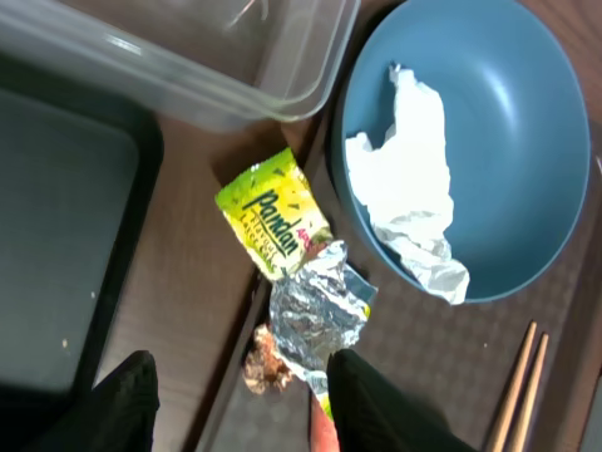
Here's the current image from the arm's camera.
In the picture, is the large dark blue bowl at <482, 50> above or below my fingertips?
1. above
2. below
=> 1
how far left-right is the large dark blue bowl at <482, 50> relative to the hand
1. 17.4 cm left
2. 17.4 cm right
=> 2
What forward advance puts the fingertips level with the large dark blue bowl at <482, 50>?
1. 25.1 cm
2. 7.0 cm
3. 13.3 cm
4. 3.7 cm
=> 1
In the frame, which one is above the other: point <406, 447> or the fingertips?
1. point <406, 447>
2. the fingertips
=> 2
